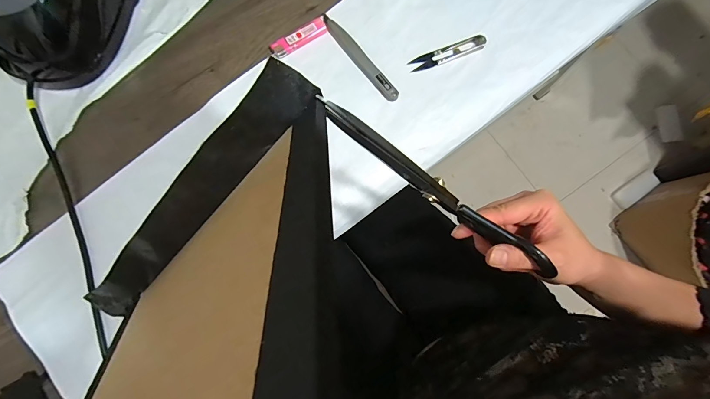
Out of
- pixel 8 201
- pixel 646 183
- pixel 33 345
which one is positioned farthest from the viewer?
pixel 646 183

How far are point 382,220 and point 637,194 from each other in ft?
3.513

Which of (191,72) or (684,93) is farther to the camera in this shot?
(684,93)

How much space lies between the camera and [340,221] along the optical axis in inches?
16.92

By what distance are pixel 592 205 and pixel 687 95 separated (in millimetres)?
532

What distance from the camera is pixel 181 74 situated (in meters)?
0.457

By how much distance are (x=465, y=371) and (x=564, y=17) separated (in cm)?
46.5

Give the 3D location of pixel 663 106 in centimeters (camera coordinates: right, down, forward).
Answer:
(104.5, -31.5, 112.4)

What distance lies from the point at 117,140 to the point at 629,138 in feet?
4.628

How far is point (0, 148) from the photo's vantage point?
456mm

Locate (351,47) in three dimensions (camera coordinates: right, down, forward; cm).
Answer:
(-0.4, -20.0, 45.0)

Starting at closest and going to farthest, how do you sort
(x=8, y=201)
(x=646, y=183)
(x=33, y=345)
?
(x=33, y=345) → (x=8, y=201) → (x=646, y=183)

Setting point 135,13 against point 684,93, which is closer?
point 135,13

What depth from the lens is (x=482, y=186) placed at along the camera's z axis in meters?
1.160

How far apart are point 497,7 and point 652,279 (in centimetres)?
37.4

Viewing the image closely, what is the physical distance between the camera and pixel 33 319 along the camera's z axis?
407mm

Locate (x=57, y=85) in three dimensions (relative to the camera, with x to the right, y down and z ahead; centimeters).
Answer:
(-38.1, -14.6, 45.6)

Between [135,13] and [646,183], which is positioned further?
[646,183]

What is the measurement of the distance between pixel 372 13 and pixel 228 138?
13.71 inches

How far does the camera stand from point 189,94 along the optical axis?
0.449m

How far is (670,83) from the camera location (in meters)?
1.158

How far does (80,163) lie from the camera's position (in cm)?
44.1

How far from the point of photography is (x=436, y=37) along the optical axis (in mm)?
449
